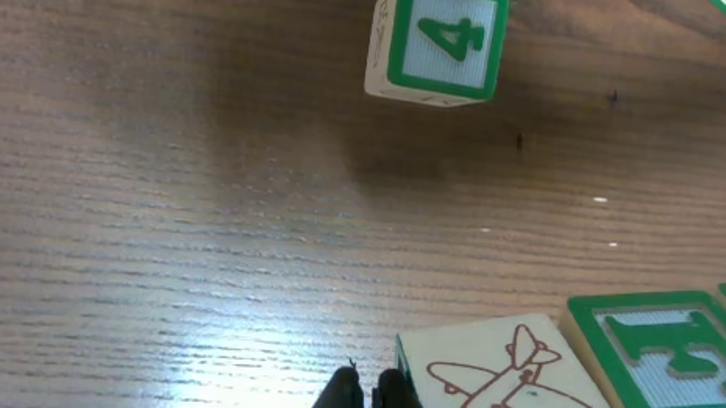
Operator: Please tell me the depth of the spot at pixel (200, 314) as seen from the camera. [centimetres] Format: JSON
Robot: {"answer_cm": 15.7}
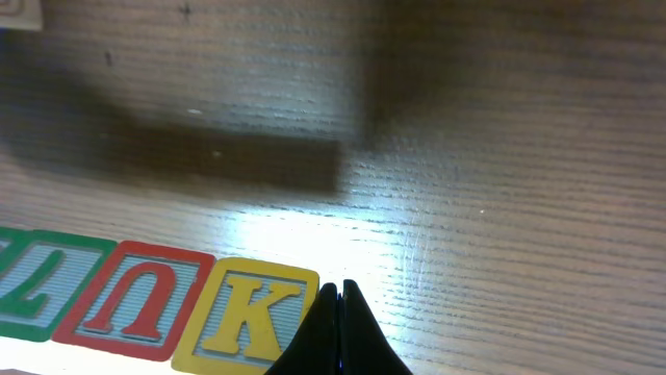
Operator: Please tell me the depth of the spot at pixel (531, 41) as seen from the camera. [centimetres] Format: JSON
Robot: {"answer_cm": 10.6}
